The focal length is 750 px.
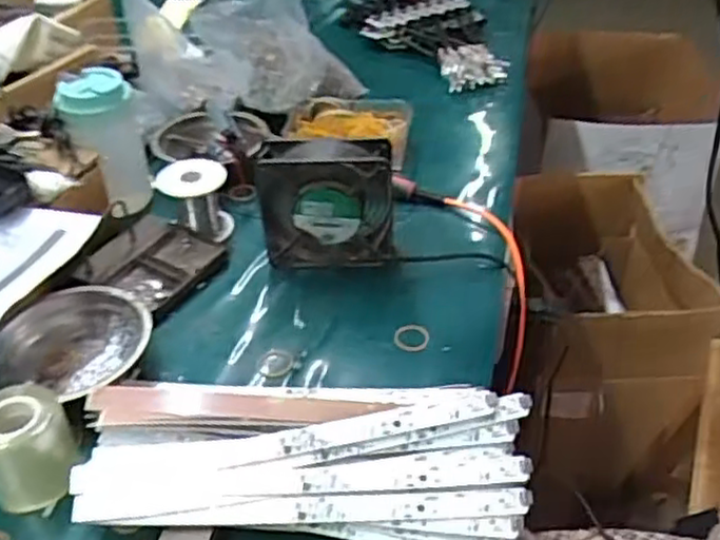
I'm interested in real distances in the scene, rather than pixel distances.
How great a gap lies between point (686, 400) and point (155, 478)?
90.5 centimetres

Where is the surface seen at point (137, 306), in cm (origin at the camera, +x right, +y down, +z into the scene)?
(-18.4, 3.0, 61.7)

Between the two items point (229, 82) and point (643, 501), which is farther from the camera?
point (643, 501)

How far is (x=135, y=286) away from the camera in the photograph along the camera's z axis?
0.695 meters

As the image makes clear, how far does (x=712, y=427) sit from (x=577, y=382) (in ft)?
0.906

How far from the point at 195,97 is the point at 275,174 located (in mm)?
331

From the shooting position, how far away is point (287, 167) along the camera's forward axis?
64.7cm

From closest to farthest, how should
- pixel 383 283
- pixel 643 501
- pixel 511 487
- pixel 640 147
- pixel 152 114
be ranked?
pixel 511 487, pixel 383 283, pixel 152 114, pixel 643 501, pixel 640 147

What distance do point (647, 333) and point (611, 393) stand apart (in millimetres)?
114

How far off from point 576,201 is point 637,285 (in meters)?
0.184

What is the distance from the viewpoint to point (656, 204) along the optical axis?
4.937 feet

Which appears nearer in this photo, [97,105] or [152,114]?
[97,105]

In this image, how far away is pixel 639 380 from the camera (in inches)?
43.81

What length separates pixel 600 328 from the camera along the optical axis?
1.033 meters

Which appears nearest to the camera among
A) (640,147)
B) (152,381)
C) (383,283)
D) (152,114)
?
(152,381)

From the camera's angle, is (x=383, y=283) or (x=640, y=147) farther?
(x=640, y=147)

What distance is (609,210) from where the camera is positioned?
1381 millimetres

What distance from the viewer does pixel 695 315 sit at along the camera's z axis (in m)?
1.049

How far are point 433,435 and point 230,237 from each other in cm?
35.2

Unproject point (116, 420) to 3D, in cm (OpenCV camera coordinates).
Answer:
(-16.9, 10.4, 51.8)

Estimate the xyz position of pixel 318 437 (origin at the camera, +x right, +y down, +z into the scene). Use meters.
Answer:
(-0.028, 0.113, 0.506)

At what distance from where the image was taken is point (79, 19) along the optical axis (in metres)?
1.112

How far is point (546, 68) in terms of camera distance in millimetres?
1822
